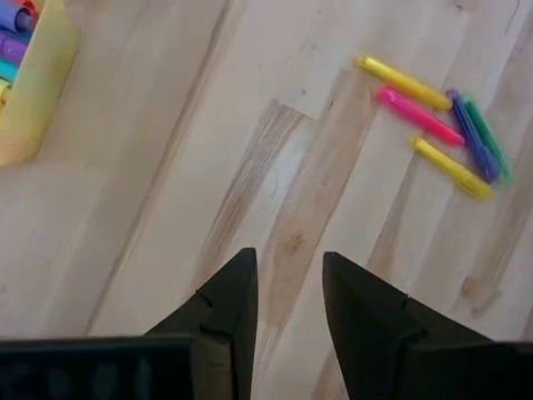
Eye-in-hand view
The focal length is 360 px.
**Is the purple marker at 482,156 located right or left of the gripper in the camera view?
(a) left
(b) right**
b

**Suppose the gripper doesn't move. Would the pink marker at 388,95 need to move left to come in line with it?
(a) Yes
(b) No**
a

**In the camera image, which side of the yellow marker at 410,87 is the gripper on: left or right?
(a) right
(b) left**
b

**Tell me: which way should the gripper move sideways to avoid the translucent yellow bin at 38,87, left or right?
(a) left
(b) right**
b

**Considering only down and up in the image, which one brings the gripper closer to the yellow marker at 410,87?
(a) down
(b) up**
b

